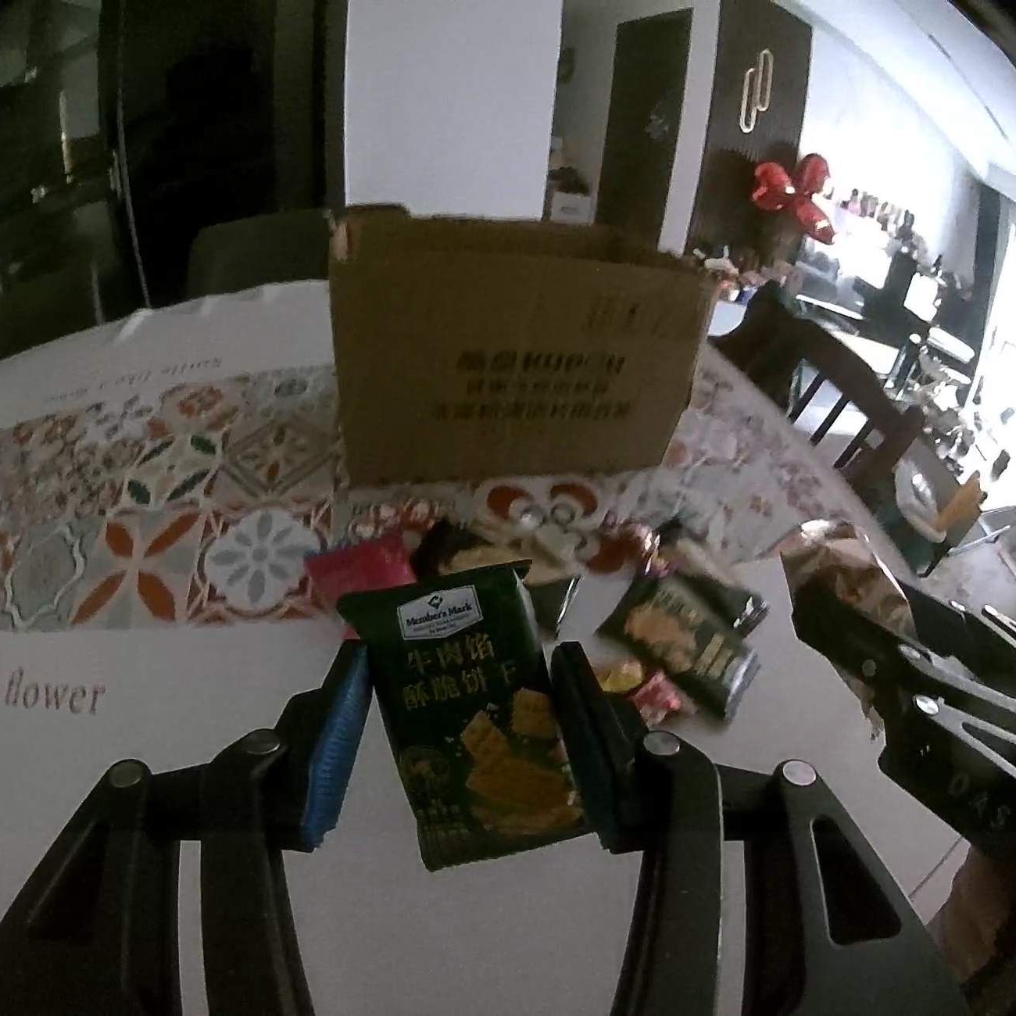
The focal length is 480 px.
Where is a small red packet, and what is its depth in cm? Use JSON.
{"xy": [364, 566], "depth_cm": 24.5}
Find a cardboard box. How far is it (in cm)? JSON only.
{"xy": [495, 347], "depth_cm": 24.7}
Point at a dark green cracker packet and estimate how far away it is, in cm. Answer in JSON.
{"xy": [459, 678], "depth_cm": 11.0}
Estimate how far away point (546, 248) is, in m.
0.331
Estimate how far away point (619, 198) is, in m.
2.532
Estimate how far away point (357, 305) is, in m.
0.218
